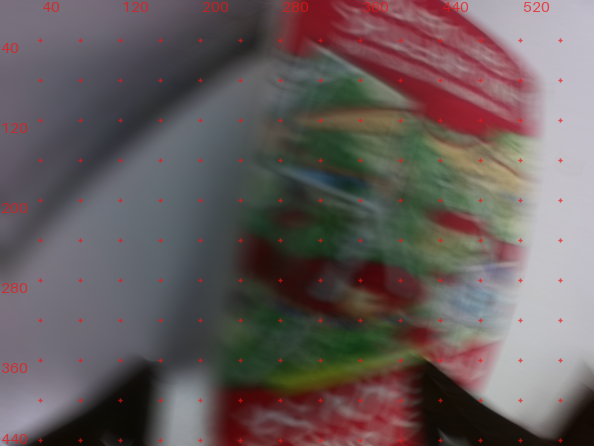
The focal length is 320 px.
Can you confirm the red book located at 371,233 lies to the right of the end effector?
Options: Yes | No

Yes

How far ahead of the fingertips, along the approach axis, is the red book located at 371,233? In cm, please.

1.8 cm

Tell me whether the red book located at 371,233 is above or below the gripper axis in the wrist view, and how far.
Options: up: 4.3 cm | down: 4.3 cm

up: 4.3 cm

